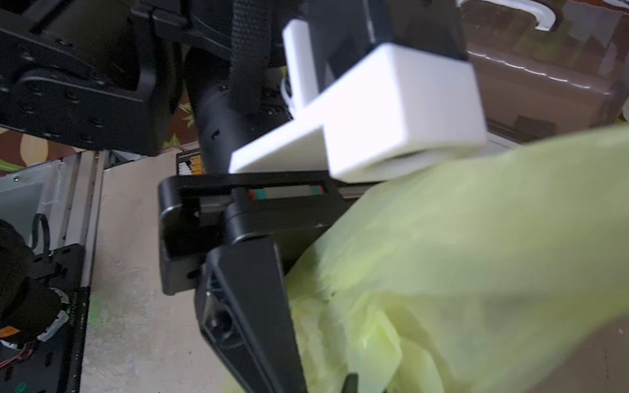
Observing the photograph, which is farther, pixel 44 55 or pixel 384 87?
pixel 44 55

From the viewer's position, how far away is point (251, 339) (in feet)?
0.35

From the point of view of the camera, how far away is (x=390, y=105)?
63mm

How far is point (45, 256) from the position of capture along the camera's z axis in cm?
51.1

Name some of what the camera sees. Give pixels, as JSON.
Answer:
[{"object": "bag", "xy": [501, 244]}]

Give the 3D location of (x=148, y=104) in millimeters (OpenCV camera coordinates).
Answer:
(-74, -39, 163)

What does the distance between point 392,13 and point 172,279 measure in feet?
0.41

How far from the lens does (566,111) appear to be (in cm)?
30.8

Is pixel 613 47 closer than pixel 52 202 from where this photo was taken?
Yes

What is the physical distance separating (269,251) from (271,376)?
3.8 cm

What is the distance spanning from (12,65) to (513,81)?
1.256 feet

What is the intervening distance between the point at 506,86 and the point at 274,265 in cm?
34.0

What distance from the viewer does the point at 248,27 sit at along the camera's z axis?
13.5 cm

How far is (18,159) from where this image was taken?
2.095ft

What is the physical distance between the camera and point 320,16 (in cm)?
8.1

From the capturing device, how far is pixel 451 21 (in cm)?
6.9

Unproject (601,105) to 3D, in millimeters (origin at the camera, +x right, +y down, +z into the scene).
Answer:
(278, -83, 285)

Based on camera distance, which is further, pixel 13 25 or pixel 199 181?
pixel 13 25
